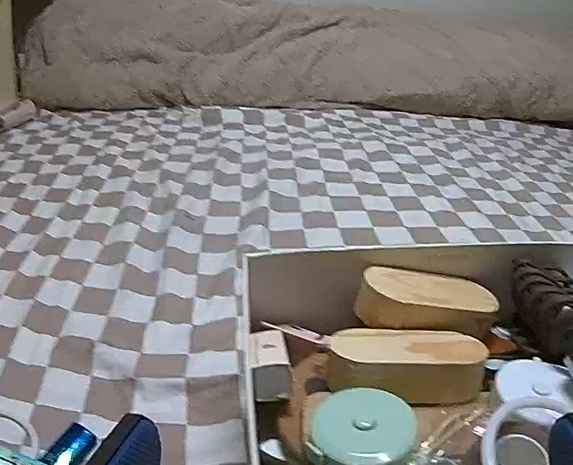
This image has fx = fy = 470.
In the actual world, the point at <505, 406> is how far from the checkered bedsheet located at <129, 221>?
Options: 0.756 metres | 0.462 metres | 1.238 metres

0.462 metres

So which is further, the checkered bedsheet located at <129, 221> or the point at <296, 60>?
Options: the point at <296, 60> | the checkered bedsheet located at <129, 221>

the point at <296, 60>

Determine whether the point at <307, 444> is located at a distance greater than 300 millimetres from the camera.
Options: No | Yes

No

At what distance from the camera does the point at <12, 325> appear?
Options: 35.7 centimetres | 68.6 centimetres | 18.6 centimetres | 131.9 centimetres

35.7 centimetres

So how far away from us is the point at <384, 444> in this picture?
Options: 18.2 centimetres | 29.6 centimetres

18.2 centimetres

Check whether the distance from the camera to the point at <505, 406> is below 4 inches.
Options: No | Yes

No

